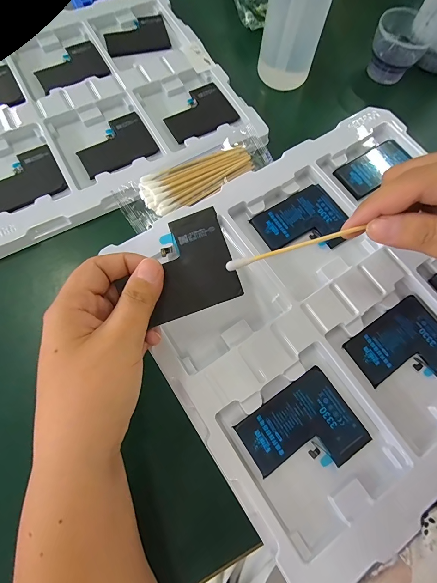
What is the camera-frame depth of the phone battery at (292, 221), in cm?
25.6
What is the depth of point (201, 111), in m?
0.323
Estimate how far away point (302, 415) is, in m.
0.201
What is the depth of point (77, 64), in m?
0.331
